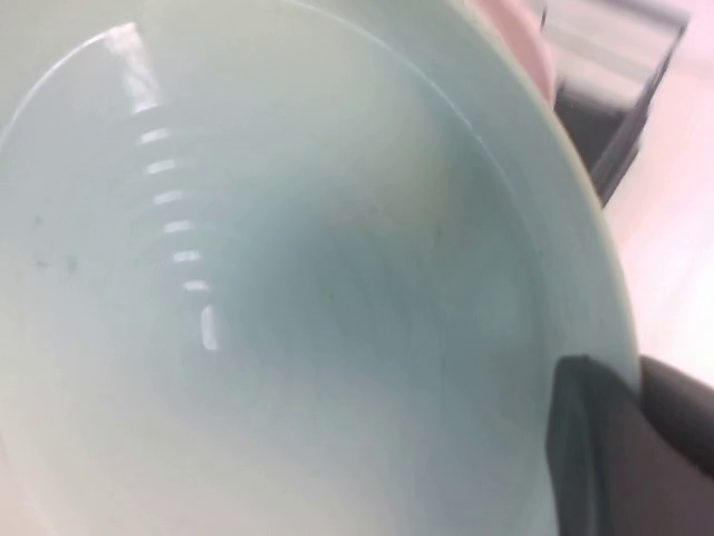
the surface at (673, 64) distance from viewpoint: 64.1 centimeters
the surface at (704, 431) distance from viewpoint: 8.9 centimeters
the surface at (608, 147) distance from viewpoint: 56.5 centimeters
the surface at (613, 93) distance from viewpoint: 61.0 centimeters
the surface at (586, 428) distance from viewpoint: 9.5 centimeters
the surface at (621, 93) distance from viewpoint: 60.8 centimeters
